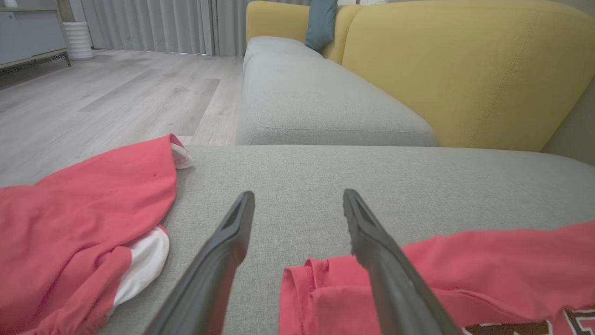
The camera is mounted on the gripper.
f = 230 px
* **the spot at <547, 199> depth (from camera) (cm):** 31.3
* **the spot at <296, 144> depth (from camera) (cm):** 55.9
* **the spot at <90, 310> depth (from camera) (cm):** 13.5
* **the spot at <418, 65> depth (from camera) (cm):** 77.8
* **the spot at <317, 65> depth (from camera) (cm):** 112.1
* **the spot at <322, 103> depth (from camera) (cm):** 63.9
